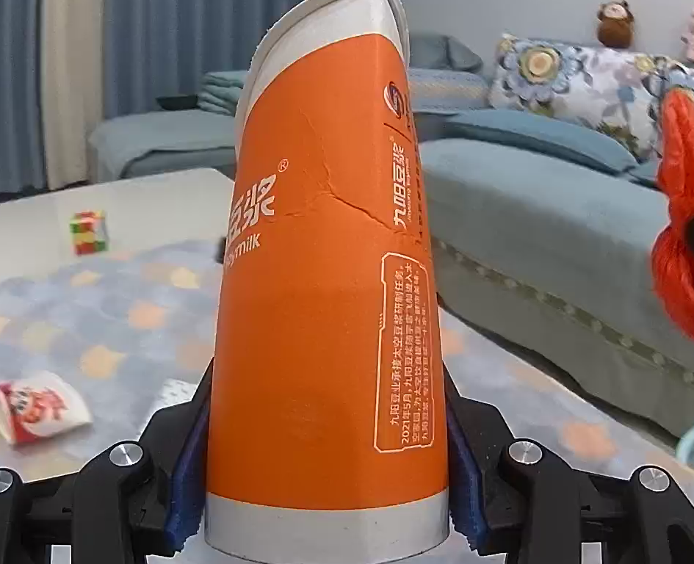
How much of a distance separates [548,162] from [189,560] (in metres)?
1.258

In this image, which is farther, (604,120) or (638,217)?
(604,120)

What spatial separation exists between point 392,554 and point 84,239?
725 millimetres

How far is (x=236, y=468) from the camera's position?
0.079 meters

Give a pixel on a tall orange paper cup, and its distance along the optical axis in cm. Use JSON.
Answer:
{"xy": [324, 283], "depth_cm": 8.7}

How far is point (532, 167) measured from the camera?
1.127m

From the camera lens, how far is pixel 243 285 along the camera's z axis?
9.4cm

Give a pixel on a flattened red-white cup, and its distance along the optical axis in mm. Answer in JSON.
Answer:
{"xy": [42, 405], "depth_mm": 299}

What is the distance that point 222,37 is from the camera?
6.872 feet

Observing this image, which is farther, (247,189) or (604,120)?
(604,120)

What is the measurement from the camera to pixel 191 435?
8.5 cm

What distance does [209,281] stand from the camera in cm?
57.2

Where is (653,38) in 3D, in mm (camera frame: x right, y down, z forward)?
(1179, -893, 1233)

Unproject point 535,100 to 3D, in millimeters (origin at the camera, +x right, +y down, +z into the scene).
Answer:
(673, -632, 1411)

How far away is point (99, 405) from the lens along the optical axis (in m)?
0.357

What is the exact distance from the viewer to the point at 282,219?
0.311ft

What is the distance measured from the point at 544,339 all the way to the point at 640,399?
28.6 centimetres

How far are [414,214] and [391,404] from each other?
0.144ft

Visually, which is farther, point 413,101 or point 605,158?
point 413,101
